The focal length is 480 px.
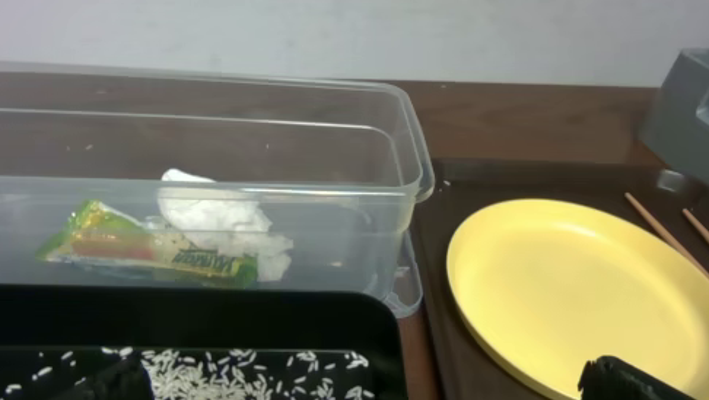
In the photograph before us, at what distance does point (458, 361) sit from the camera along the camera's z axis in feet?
0.892

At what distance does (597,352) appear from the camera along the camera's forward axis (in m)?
0.283

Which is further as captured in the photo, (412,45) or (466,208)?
(412,45)

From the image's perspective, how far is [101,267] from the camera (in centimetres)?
26.4

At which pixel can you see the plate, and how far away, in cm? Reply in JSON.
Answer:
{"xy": [581, 297], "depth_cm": 32.0}

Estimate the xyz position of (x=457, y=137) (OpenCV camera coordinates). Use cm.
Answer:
(10.8, -6.5, 49.9)

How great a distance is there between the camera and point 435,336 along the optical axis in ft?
0.923

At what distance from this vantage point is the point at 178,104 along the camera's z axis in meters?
0.332

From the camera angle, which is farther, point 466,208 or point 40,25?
point 40,25

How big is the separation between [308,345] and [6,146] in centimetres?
25.9

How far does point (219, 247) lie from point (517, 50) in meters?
0.489

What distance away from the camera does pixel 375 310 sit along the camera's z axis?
10.05 inches

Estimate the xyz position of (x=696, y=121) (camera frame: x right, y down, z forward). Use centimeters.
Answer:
(33.8, -7.7, 45.9)

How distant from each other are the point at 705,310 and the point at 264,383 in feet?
0.937

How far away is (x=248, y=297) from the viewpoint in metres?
0.251

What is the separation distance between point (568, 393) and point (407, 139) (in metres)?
0.168

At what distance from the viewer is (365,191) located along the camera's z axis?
238 millimetres

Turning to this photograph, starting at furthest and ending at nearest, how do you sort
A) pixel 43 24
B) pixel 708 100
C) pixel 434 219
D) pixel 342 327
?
pixel 43 24, pixel 708 100, pixel 434 219, pixel 342 327
